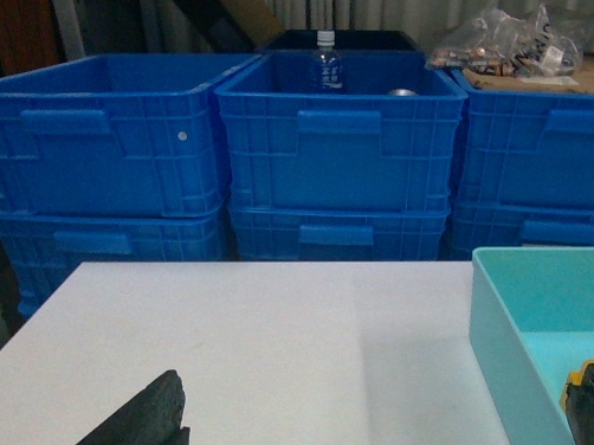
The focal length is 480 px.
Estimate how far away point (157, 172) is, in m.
0.594
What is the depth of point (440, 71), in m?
0.762
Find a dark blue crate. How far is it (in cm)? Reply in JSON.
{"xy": [47, 247], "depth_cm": 65.0}
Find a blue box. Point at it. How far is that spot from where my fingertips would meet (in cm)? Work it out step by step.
Where the fingertips would meet: pixel (383, 377), depth ≈ 10.0 cm
Blue box: pixel (268, 233), depth ≈ 68.1 cm
Ahead = object depth − fingertip depth = 68.1 − 10.0 = 58.1 cm
Right of the fingertips ≈ -11.3 cm
Down from the fingertips ≈ -7.3 cm
Total distance = √(ahead² + right² + down²) = √(58.1² + (-11.3)² + (-7.3)²) = 59.6 cm
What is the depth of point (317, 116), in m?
0.579
